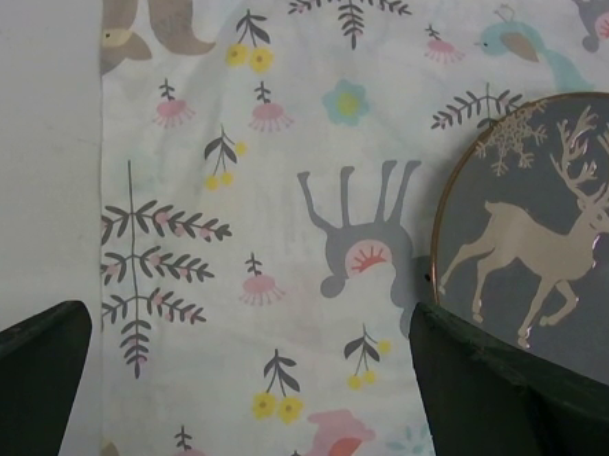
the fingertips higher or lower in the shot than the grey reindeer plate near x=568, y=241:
lower
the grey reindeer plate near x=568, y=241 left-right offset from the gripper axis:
right by 0.18 m
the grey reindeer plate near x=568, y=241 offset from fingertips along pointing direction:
0.12 m
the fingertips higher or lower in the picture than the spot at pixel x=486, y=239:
lower
